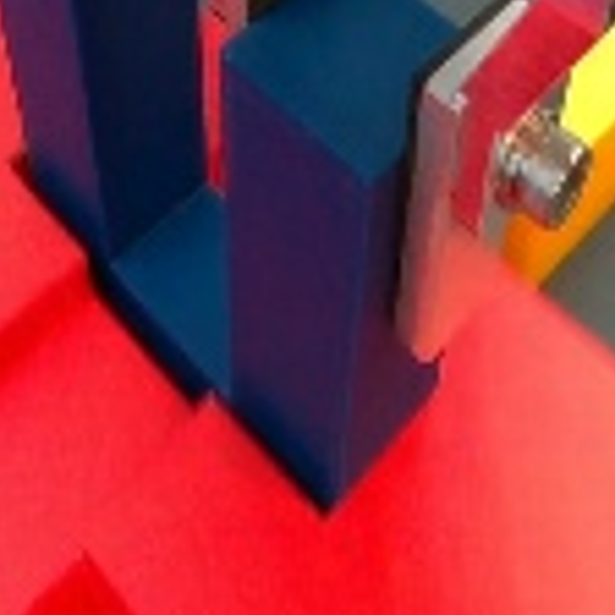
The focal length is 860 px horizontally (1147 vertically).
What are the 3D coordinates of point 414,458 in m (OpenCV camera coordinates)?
(0.021, 0.022, 0.166)

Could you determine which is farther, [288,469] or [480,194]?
[288,469]

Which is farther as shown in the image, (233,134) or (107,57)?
(107,57)

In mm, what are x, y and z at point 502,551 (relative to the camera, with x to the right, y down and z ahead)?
(36, 34, 156)

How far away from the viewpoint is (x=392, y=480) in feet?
0.537

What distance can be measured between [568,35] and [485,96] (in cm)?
1.2

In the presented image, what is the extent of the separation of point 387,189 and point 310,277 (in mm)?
22

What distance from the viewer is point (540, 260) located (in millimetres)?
251

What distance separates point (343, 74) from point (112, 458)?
0.264ft

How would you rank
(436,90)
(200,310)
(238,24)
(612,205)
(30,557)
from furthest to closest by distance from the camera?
(612,205) > (200,310) > (30,557) > (238,24) > (436,90)

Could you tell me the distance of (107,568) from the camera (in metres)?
0.153

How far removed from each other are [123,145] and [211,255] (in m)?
0.028

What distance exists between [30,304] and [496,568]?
0.105 meters

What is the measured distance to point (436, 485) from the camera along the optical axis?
0.163m

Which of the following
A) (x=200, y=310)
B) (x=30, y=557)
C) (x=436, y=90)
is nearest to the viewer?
(x=436, y=90)

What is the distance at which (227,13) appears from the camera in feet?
0.455

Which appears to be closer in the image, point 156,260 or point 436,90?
point 436,90

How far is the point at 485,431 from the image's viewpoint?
0.170m

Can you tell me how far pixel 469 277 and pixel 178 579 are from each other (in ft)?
0.214

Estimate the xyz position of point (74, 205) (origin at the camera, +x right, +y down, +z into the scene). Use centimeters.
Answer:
(-5.4, -1.7, 20.0)

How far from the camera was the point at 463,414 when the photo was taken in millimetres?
172

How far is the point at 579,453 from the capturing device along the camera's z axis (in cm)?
16.8

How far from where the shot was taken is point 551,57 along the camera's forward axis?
0.106 m
